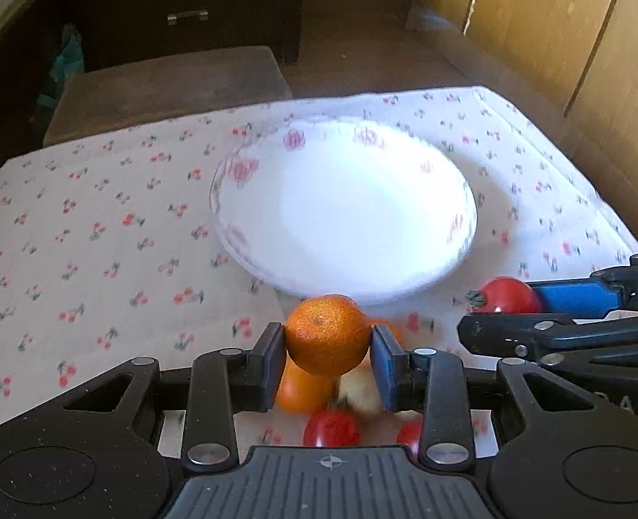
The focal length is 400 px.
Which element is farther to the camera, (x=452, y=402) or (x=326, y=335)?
(x=326, y=335)

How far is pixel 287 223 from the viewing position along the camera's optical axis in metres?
0.29

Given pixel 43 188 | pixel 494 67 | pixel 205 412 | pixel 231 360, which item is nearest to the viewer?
pixel 205 412

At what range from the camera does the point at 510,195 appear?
0.34 metres

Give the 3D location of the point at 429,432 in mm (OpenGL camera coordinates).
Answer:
(20, -32, -68)

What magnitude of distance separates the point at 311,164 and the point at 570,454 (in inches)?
11.76

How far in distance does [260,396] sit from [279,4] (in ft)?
3.16

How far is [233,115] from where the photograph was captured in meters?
0.38

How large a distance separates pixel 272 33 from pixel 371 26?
1.569 ft

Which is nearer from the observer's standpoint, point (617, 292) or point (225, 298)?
point (617, 292)

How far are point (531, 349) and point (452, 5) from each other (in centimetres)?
118.3

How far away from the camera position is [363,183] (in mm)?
321

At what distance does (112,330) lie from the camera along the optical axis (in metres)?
0.23

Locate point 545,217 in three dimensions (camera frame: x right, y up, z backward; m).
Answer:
(0.199, 0.035, -0.317)

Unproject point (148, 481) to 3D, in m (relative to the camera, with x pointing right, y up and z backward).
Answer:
(-0.027, -0.036, -0.054)

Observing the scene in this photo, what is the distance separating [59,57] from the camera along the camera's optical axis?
0.62 meters

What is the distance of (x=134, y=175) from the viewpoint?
32.4cm

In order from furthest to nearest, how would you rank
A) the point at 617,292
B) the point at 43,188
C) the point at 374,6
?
the point at 374,6 > the point at 43,188 > the point at 617,292

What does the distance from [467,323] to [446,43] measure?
1.17 meters

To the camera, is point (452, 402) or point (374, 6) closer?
point (452, 402)

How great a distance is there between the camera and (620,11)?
50.2 cm

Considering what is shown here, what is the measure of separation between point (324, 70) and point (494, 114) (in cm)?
65.8

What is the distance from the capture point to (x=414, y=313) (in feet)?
0.84
